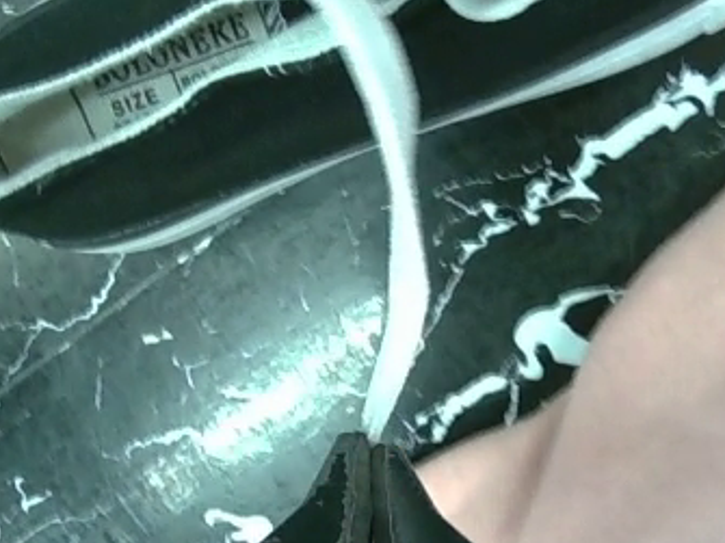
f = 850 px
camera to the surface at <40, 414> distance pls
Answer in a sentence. The surface at <40, 414> is at a depth of 24.5 cm.
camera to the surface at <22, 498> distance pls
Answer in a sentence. The surface at <22, 498> is at a depth of 24.8 cm.
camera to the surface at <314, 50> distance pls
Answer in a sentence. The surface at <314, 50> is at a depth of 16.4 cm.
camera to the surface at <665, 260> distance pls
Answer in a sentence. The surface at <665, 260> is at a depth of 20.7 cm.
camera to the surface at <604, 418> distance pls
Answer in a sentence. The surface at <604, 418> is at a depth of 20.3 cm.
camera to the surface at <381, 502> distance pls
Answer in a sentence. The surface at <381, 502> is at a depth of 10.9 cm.
